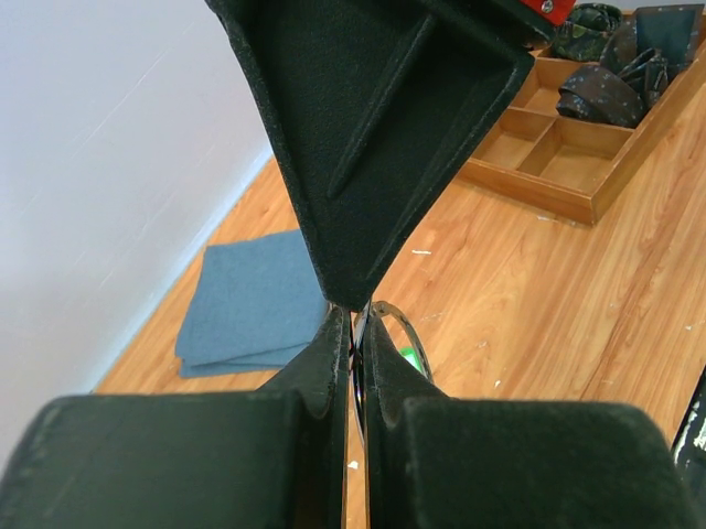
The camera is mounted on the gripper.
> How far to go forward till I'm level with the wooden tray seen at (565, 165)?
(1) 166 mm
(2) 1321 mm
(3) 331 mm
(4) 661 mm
(3) 331 mm
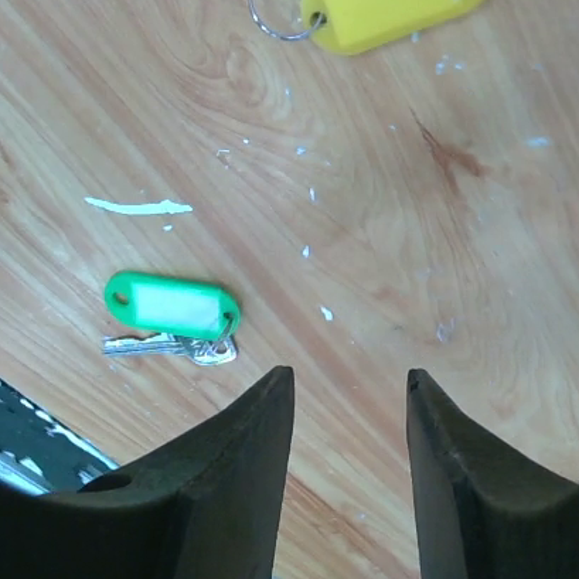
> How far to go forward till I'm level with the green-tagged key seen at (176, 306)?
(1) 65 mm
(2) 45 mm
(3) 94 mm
(2) 45 mm
